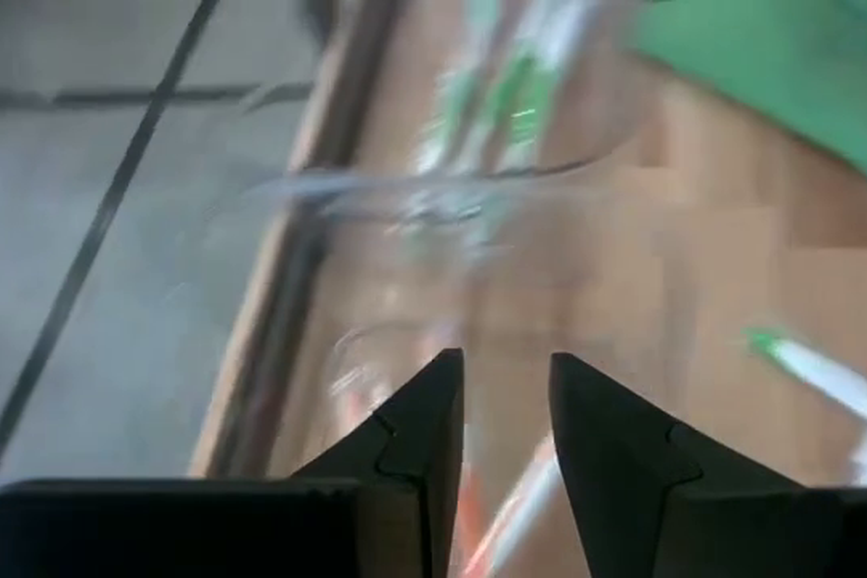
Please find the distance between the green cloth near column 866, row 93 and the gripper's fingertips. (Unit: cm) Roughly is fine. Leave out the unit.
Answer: 25
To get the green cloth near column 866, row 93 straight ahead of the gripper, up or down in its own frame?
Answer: up
